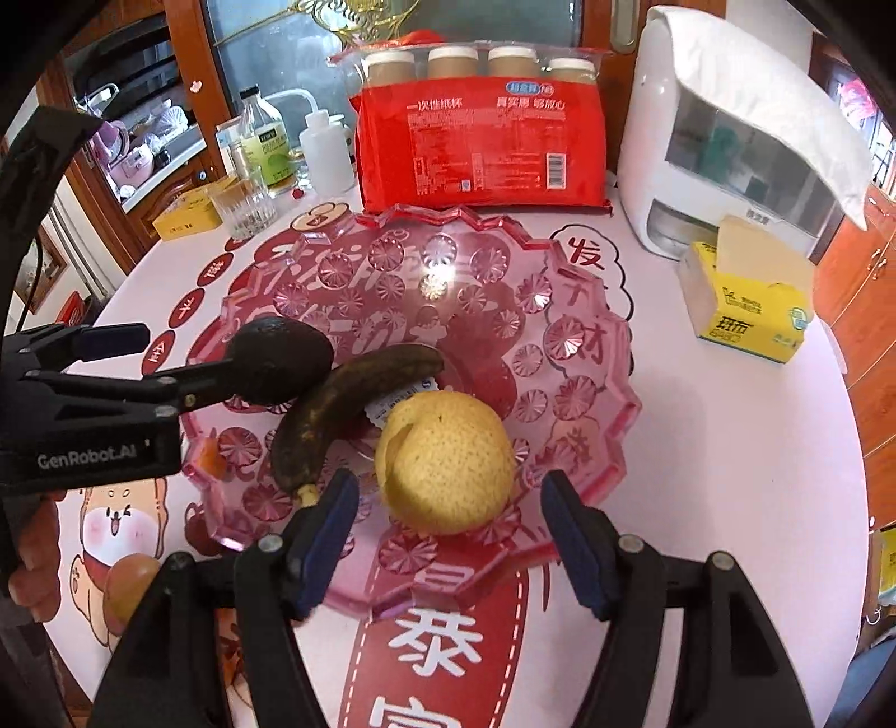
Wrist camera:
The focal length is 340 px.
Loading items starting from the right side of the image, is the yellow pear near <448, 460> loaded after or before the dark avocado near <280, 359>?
Before
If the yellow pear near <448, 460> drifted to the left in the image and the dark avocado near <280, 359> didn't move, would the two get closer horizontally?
Yes
